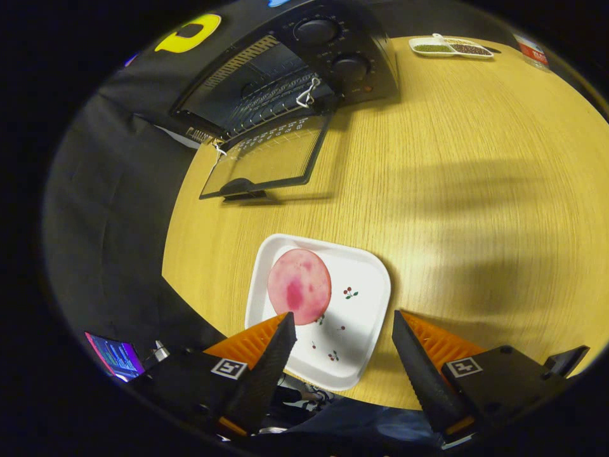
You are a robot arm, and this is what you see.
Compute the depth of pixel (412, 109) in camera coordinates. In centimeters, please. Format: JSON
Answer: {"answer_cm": 16.2}
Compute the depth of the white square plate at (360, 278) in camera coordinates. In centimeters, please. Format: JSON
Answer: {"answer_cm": 16.1}
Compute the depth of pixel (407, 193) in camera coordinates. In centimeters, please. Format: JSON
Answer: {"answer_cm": 15.1}
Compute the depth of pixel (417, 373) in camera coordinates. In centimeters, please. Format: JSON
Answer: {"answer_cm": 6.6}
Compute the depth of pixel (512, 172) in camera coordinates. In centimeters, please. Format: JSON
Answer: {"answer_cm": 9.2}
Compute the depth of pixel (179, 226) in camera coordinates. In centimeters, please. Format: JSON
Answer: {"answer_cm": 49.7}
